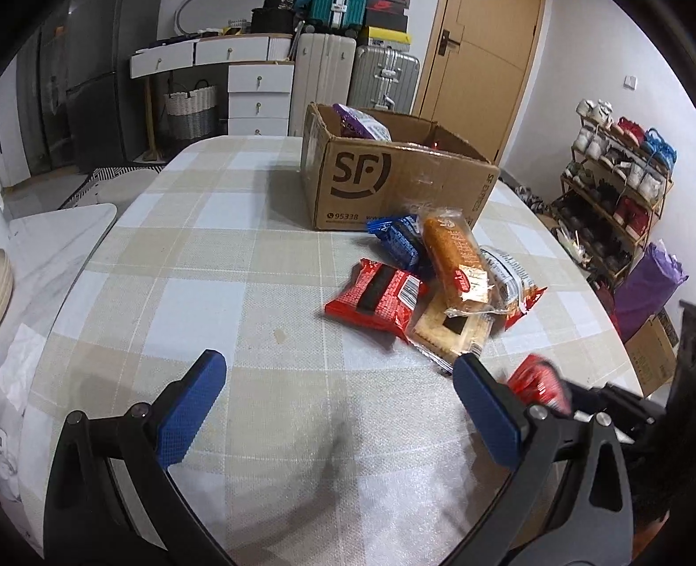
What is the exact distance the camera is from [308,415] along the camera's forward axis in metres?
0.157

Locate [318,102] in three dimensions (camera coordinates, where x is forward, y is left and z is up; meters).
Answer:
(1.225, 0.151, 0.963)

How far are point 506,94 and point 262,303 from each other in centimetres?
264.1

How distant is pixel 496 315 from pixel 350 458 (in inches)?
7.13

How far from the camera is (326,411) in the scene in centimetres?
16.1

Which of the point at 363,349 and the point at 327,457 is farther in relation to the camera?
the point at 363,349

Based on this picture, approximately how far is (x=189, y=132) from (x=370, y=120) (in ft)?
4.984

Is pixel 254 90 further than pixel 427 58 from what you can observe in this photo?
No

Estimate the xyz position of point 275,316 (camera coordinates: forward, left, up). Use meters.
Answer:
(0.204, 0.055, -0.026)

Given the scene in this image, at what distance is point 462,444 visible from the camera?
15.4cm

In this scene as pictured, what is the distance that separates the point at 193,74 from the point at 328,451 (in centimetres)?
202.8

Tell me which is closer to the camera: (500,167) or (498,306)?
(498,306)

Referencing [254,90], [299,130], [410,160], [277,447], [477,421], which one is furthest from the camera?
[299,130]

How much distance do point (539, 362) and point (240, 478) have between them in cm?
21.0

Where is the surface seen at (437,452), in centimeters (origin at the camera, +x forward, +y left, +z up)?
(14.9, -6.0, -11.2)

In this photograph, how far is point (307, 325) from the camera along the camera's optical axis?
204mm

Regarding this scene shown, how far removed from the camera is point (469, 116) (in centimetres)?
182.8

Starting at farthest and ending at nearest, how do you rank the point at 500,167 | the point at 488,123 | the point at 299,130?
the point at 500,167, the point at 488,123, the point at 299,130

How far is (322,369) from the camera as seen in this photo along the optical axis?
0.595 feet

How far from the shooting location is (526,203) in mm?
1525

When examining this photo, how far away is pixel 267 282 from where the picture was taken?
0.742 ft

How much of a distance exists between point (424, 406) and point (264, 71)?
1544 millimetres

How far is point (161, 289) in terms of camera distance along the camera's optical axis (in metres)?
0.197
